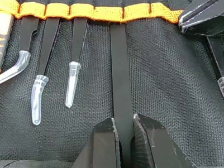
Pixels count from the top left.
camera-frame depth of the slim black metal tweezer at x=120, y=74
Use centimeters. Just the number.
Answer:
11.9
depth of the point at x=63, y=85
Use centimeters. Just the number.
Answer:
11.4
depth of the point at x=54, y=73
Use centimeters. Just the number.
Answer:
11.7
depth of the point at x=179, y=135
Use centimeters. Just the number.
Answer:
10.7
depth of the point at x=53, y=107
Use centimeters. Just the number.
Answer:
10.7
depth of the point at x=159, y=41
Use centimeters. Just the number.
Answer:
13.5
